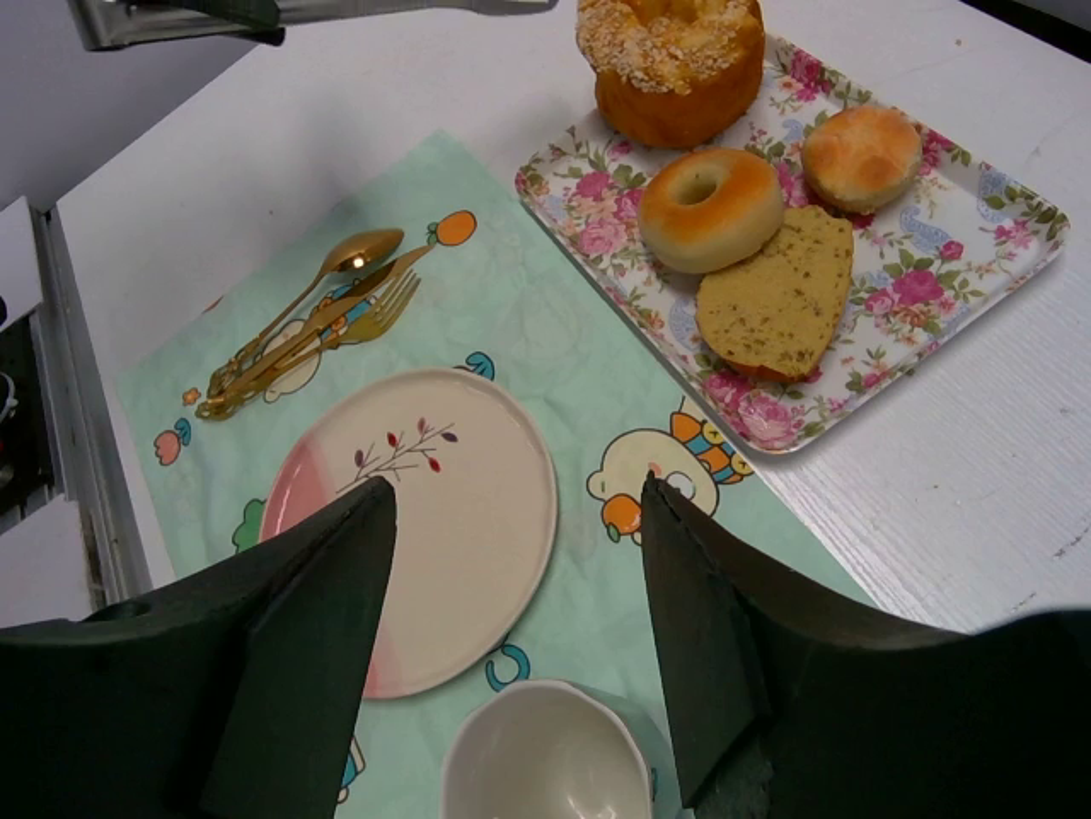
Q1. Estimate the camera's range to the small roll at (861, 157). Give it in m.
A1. 0.383 metres.

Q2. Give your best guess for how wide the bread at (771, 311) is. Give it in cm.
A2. 6.7 centimetres.

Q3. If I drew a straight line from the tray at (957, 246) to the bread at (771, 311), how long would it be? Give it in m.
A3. 0.117 metres.

